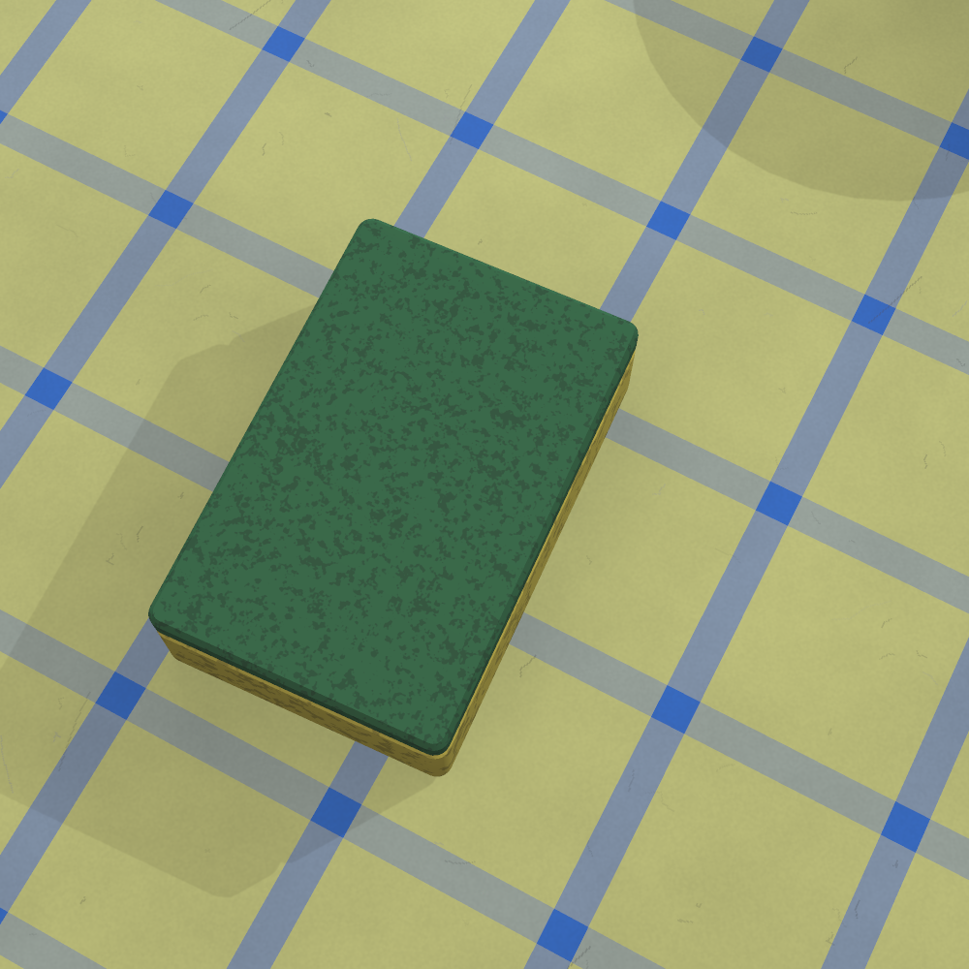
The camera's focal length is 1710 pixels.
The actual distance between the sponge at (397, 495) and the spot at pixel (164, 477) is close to six centimetres.
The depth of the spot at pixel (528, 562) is thirty-one centimetres.
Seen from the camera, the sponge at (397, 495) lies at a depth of thirty-two centimetres.
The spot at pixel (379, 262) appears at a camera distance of thirty-three centimetres.
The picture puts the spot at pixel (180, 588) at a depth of thirty-one centimetres.
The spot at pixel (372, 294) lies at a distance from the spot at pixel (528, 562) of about six centimetres.
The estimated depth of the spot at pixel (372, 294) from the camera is thirty-three centimetres.
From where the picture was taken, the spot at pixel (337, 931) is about thirty-one centimetres away.
